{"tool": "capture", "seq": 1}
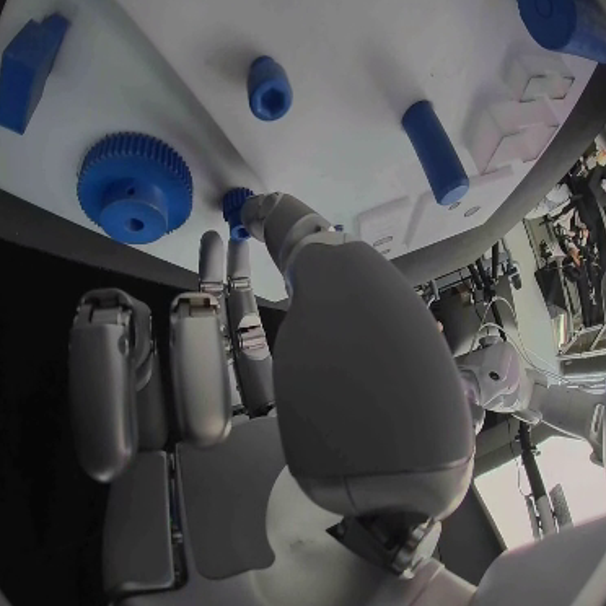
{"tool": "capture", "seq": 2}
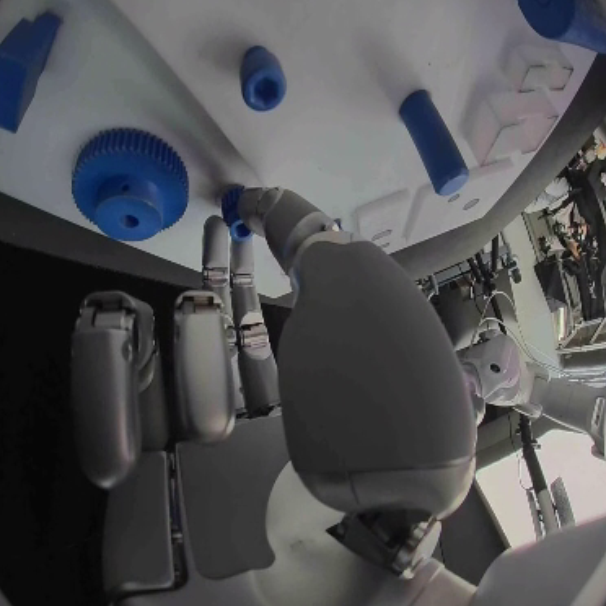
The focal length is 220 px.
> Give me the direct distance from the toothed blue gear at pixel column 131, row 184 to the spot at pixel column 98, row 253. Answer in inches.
roughly 4.0 inches
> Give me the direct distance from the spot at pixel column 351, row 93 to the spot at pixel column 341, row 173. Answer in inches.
roughly 2.1 inches
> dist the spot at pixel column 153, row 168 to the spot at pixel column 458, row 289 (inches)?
roughly 71.5 inches
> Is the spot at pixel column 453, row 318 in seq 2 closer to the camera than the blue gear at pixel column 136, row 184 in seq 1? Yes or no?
no
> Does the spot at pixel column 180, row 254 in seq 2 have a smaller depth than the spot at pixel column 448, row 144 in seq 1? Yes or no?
no
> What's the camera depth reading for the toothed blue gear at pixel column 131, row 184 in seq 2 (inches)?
roughly 2.8 inches
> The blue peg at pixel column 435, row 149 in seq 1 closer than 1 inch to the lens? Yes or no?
no
